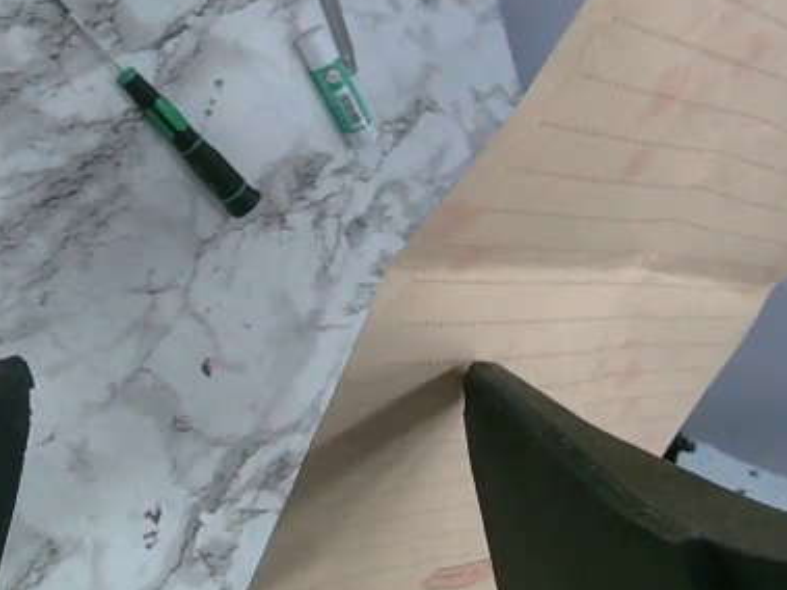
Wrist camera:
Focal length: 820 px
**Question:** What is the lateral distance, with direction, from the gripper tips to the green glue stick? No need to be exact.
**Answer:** Seen from the wrist camera, the green glue stick is offset from the fingertips by 3 cm to the right.

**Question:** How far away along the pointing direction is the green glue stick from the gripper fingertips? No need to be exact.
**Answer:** Depth-wise, along the approach, the green glue stick lies in front of the fingers by 36 cm.

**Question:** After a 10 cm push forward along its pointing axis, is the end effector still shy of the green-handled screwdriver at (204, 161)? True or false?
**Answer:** True.

